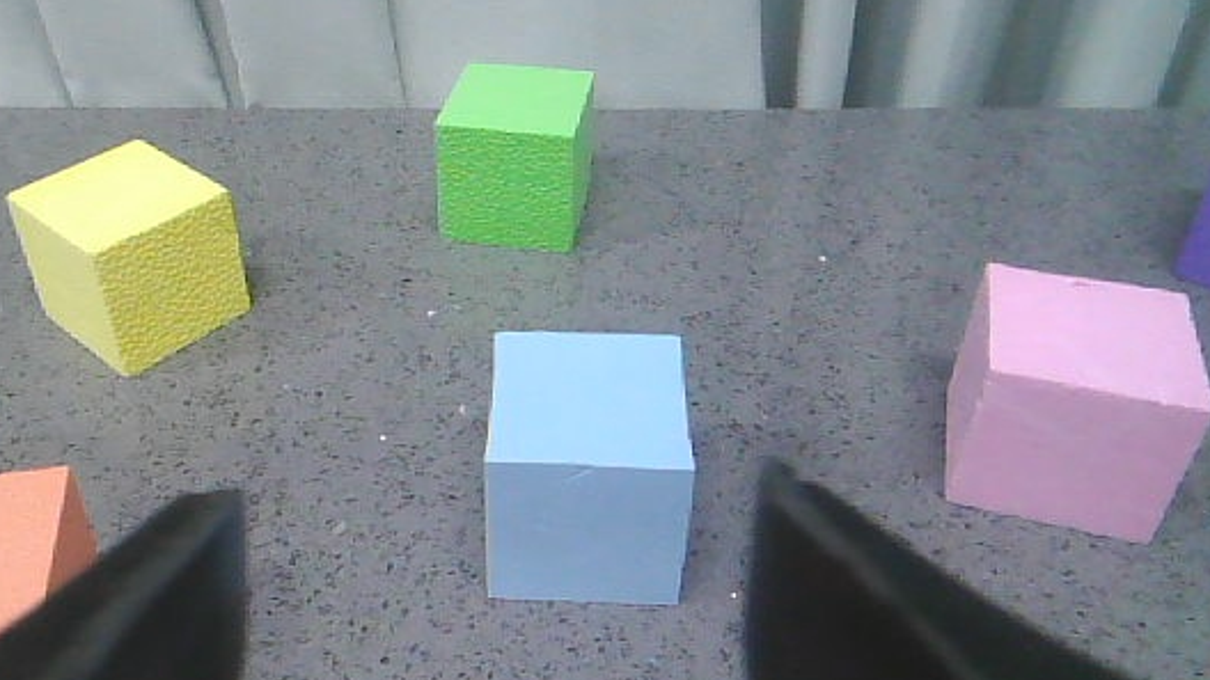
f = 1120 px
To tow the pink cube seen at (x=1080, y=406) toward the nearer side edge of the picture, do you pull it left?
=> no
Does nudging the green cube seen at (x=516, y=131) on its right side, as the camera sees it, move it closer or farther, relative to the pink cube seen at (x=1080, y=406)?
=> farther
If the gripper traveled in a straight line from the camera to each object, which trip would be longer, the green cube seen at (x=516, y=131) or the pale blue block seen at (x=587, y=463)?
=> the green cube
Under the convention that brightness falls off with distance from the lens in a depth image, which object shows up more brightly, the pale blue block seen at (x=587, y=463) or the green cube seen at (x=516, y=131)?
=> the pale blue block
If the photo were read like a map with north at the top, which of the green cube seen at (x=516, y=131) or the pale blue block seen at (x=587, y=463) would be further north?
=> the green cube
